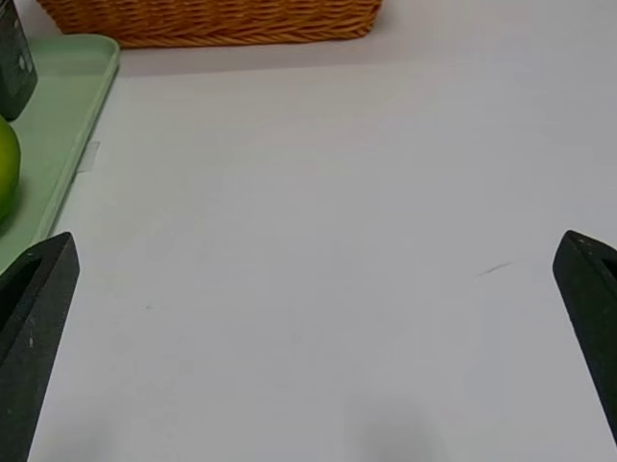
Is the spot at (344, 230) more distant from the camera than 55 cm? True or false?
false
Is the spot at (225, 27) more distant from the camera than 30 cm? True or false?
true
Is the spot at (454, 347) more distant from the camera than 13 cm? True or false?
true
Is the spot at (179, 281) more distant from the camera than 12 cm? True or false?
true
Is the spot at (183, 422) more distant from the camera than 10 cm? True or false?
true
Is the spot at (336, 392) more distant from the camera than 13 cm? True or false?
true
